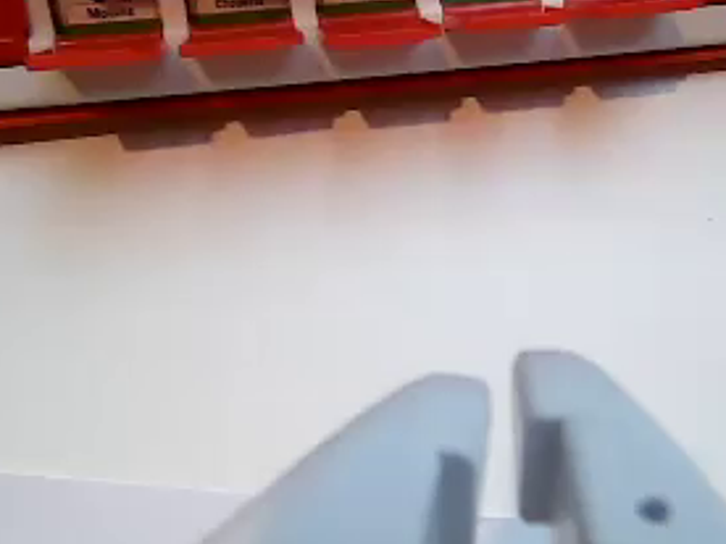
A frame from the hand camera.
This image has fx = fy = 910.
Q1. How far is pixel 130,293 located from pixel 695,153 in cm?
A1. I get 15.2 cm.

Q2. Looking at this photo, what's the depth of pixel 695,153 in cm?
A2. 24.1 cm or so.

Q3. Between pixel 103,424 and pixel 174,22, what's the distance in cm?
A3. My estimate is 9.9 cm.

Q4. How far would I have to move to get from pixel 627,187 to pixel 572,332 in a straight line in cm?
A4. Around 4.4 cm, point to point.

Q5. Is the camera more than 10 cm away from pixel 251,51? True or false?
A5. true

